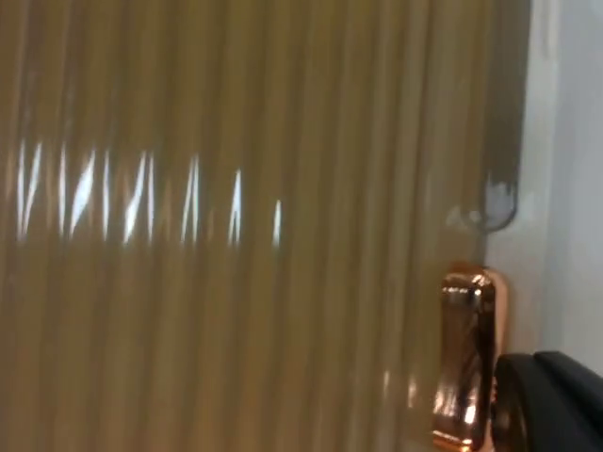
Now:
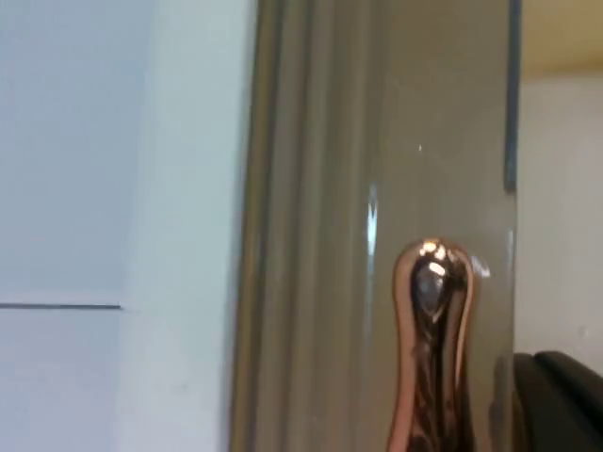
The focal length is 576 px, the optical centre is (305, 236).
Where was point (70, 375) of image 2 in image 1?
out of view
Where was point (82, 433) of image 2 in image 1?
out of view
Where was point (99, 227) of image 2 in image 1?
out of view
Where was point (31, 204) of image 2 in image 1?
out of view
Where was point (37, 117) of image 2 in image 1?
out of view
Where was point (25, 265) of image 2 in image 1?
out of view
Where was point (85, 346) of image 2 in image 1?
out of view
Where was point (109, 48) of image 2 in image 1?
out of view
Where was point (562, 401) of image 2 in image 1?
on the gripper
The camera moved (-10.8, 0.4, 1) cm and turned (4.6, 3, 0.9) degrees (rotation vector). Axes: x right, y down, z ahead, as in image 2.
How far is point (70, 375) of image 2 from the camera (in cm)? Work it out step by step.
Same point in image 1: out of view, so can't triangulate
Depth by eye ≈ 39.1 cm
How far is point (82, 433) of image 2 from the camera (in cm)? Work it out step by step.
Same point in image 1: out of view, so can't triangulate
Depth by eye ≈ 40.8 cm
